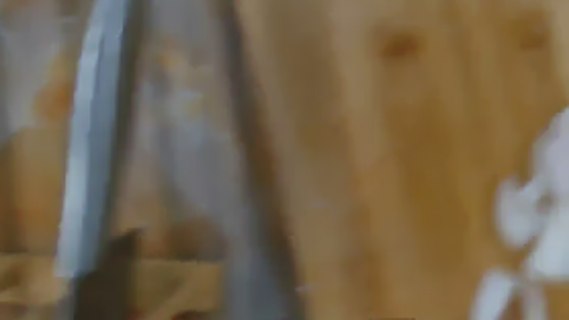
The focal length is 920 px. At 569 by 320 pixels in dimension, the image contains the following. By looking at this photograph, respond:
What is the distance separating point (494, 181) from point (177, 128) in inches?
6.14

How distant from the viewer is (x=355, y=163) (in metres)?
0.432

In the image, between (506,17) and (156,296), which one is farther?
(156,296)

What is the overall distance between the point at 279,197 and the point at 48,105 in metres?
0.124

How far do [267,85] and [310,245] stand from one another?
78mm

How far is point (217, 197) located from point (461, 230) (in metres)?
0.119

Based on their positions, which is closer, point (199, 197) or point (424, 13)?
point (424, 13)

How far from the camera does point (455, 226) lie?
427 mm

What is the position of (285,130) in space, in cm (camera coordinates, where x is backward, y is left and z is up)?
(-43.5, 0.0, 1.4)

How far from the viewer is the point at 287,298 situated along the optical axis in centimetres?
45.6

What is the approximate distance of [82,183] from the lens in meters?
0.366

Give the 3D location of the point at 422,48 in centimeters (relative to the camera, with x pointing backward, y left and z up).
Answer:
(-42.5, -6.4, 5.2)

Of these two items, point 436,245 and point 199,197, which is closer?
point 436,245

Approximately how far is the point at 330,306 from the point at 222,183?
0.080m

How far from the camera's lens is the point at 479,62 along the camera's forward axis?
16.61 inches

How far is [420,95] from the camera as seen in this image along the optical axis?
0.426m

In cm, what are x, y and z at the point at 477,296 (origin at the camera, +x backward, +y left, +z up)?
(-42.6, -8.9, -6.2)

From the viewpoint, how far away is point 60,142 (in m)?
0.466

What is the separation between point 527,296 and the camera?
0.423 metres

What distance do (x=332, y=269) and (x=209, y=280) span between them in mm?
60

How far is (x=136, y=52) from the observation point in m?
0.370
